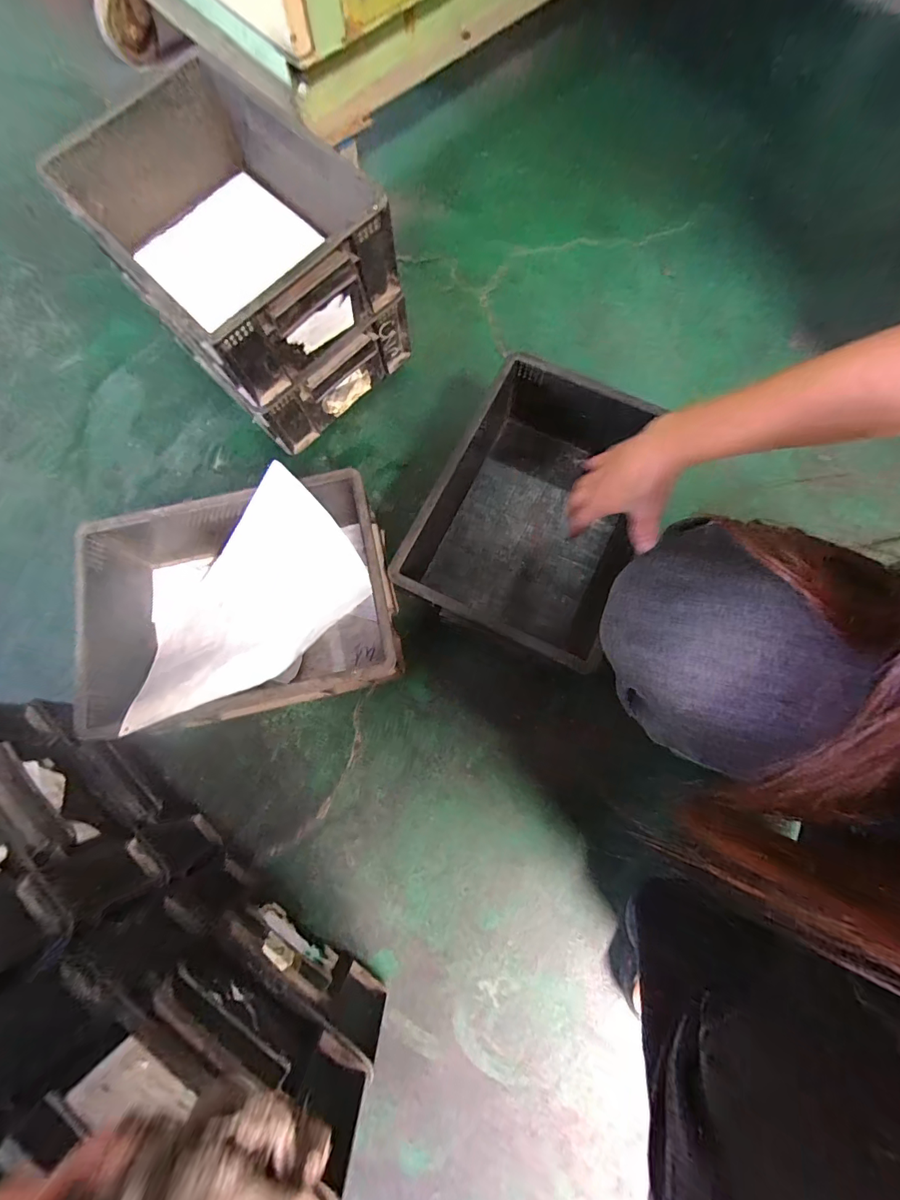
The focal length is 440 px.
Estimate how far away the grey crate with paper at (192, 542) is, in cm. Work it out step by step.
Opposite edges: (74, 649), (392, 583)
Physical size ≈ 39.0 cm
Apparent size = √((392 - 74)² + (649 - 583)²) = 325 px
Distance = focal length × physical size / apparent size = 440 × 39.0 / 325 = 52.8 cm
